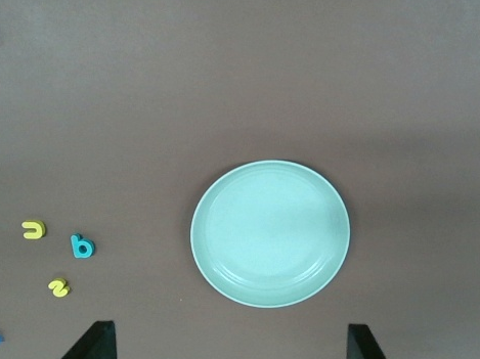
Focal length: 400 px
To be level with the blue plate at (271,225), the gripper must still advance 0.347 metres.
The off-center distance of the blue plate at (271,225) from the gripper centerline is 0.027 metres to the right.
